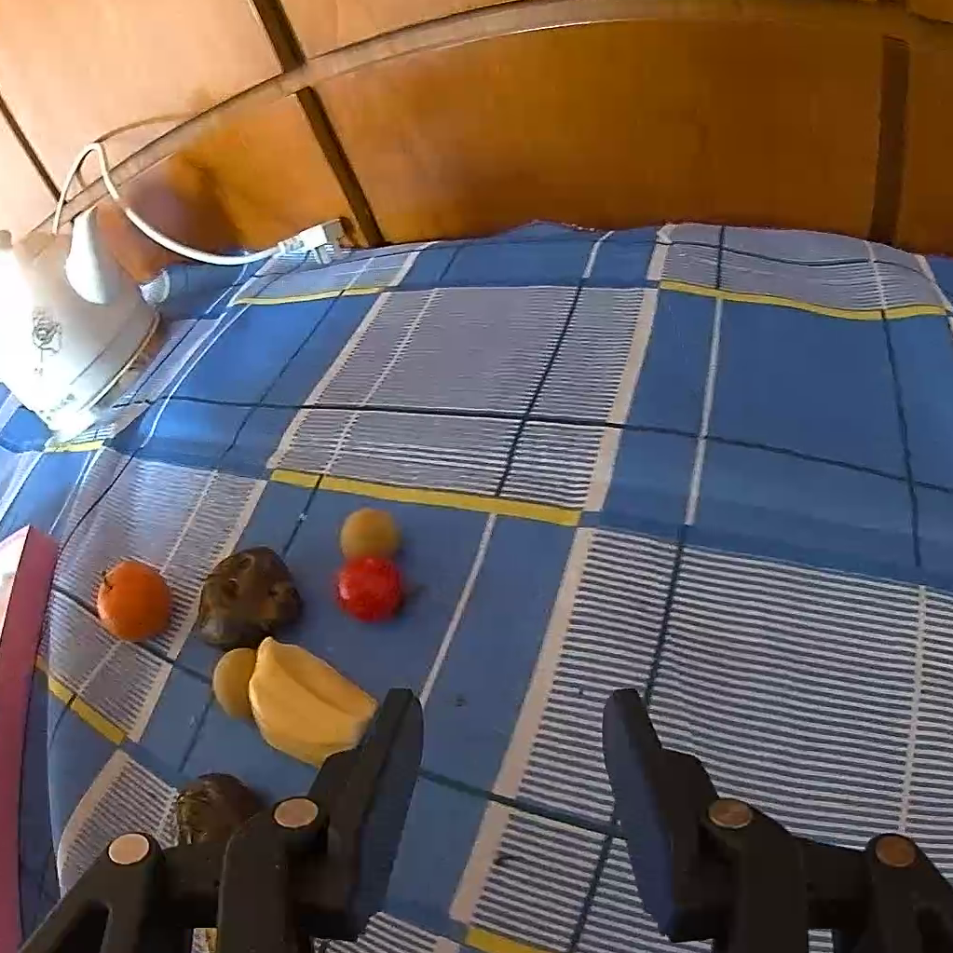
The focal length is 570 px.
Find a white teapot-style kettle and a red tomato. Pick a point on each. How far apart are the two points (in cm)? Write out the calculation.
White teapot-style kettle: pixel (60, 319), depth ≈ 32.1 cm
Red tomato: pixel (371, 592), depth ≈ 21.3 cm
Difference in the image plane ≈ 36.5 cm
Depth difference = 32.1 - 21.3 = 10.8 cm
Total distance = √(difference in the image plane² + depth difference²) = √(36.5² + 10.8²) = 38.1 cm
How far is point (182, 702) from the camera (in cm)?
22.3
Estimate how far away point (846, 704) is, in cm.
16.3
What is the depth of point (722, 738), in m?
0.169
